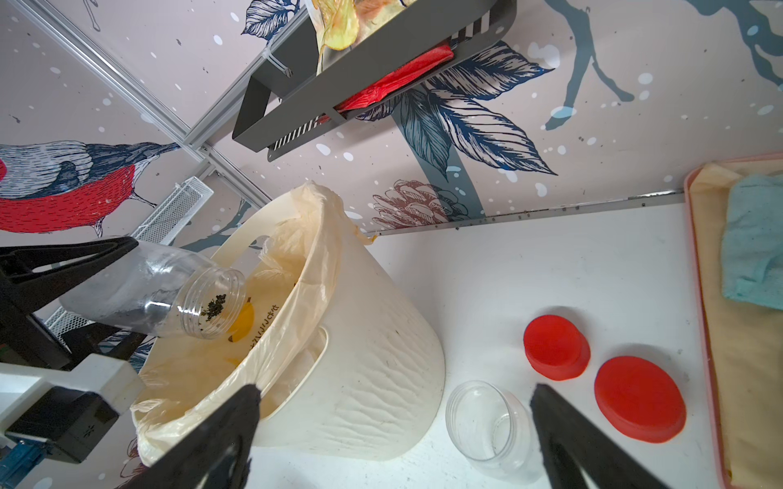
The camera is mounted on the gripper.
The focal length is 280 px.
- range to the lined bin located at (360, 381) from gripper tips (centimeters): 19.8
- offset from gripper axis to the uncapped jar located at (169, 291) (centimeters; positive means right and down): [-18.9, 5.0]
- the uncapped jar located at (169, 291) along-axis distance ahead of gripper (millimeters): 124
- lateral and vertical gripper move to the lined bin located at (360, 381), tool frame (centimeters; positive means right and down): [-3.4, 15.0]
